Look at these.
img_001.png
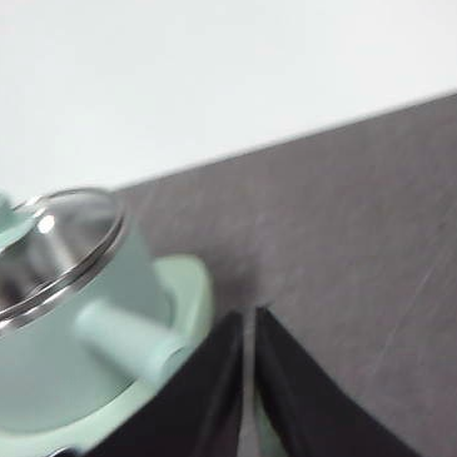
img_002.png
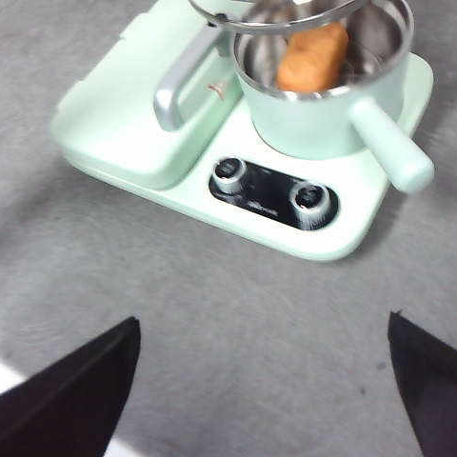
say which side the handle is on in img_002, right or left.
right

